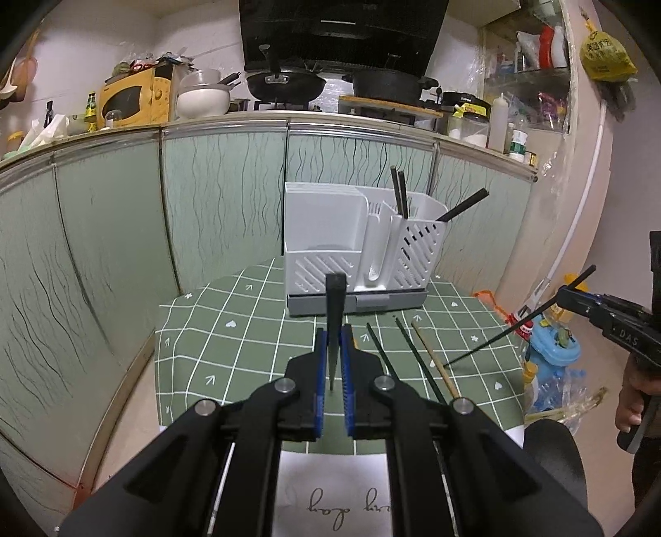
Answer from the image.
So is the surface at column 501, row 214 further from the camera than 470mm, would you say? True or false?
true
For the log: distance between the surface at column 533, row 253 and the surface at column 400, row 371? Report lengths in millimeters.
approx. 802mm
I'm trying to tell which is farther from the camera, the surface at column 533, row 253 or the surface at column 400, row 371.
the surface at column 533, row 253
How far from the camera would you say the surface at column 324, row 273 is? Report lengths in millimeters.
approx. 360mm
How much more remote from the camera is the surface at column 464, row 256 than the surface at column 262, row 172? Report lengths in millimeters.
approx. 127mm
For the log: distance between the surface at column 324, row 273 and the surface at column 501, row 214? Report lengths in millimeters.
approx. 771mm
